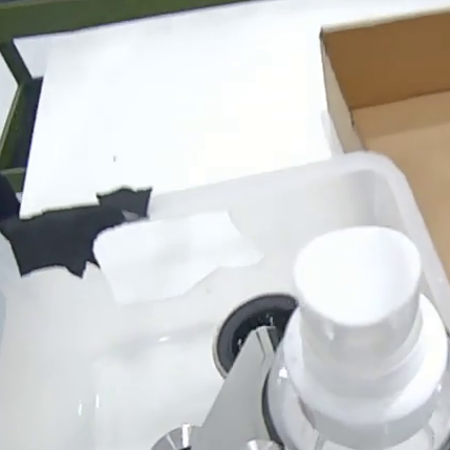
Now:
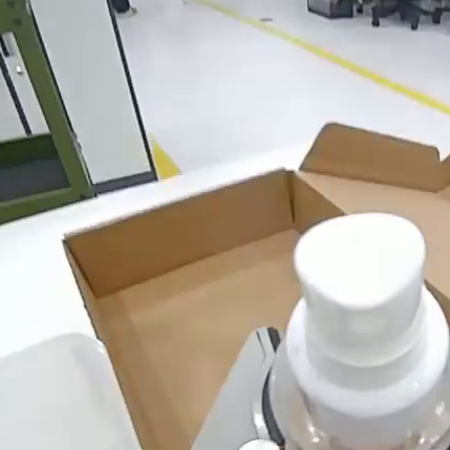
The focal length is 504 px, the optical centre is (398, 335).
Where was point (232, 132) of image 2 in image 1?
out of view
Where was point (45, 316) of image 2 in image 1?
[278, 119]
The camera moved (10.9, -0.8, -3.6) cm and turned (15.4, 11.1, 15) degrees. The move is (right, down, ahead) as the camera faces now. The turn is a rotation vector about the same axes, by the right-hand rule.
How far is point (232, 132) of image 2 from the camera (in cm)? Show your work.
In image 1: out of view, so can't triangulate
Depth ≈ 207.6 cm
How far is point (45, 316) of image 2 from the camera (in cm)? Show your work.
In image 1: (278, 119)
Lens distortion: too large to triangulate
Depth ≈ 43.2 cm
